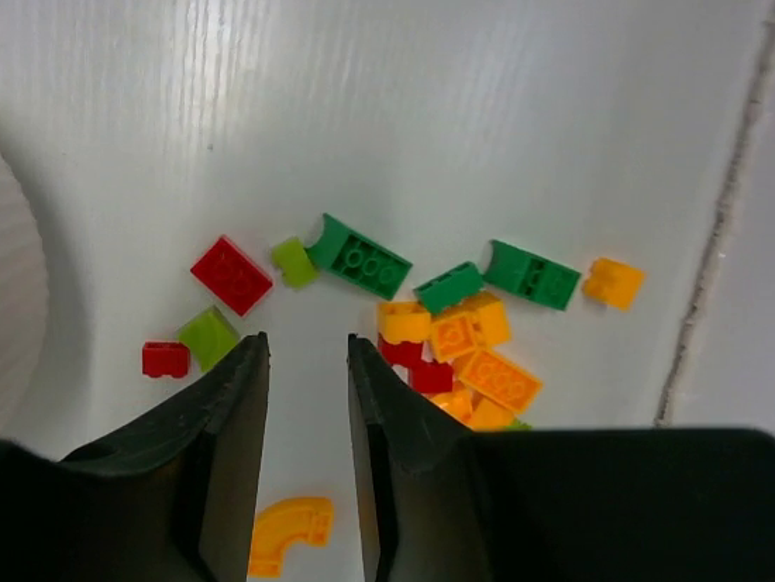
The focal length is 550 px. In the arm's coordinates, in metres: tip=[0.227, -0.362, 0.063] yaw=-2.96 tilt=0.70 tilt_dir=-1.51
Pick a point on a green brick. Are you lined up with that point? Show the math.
Green brick: at (343, 251)
Spot straight below the gripper: (297, 305)
Gap right in the picture ~ 0.015 m
Gap up in the picture ~ 0.022 m
Picture right, in the arm's axes = (cos(yaw), sin(yaw)) = (cos(-2.96), sin(-2.96)) = (-0.984, -0.181)
Picture up, in the arm's axes = (-sin(yaw), cos(yaw)) = (0.181, -0.984)
Move = gap right * picture right + gap up * picture up = 0.015 * (-0.984, -0.181) + 0.022 * (0.181, -0.984) = (-0.011, -0.024) m
Goal = tip + move = (0.227, -0.362) + (-0.011, -0.024) = (0.216, -0.386) m
Length of the move = sqrt((-0.011)**2 + (-0.024)**2) = 0.026 m
Lined up (within 0.02 m)? 0.026 >= 0.02, so no
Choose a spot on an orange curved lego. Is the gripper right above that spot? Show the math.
Orange curved lego: at (299, 519)
Spot straight below the gripper: (297, 305)
Gap right in the picture ~ -0.001 m
Gap up in the picture ~ -0.087 m
Picture right, in the arm's axes = (cos(yaw), sin(yaw)) = (cos(-2.96), sin(-2.96)) = (-0.984, -0.181)
Picture up, in the arm's axes = (-sin(yaw), cos(yaw)) = (0.181, -0.984)
Move = gap right * picture right + gap up * picture up = -0.001 * (-0.984, -0.181) + (-0.087) * (0.181, -0.984) = (-0.015, 0.086) m
Goal = tip + move = (0.227, -0.362) + (-0.015, 0.086) = (0.212, -0.276) m
Length of the move = sqrt((-0.015)**2 + 0.086**2) = 0.087 m
Lined up (within 0.02 m)? 0.087 >= 0.02, so no
